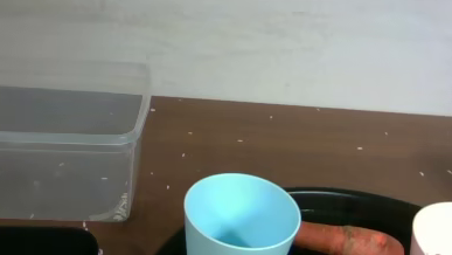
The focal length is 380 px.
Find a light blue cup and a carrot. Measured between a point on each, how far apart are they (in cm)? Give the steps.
Light blue cup: at (242, 211), depth ≈ 28.6 cm
Carrot: at (361, 246), depth ≈ 30.9 cm
Offset across the image ≈ 10.6 cm
Depth offset = 30.9 - 28.6 = 2.3 cm
Total distance = sqrt(offset across the image^2 + depth offset^2) = sqrt(10.6^2 + 2.3^2) = 10.8 cm
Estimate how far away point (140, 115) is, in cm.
33.5
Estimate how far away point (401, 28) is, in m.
0.559
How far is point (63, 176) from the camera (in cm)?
32.7
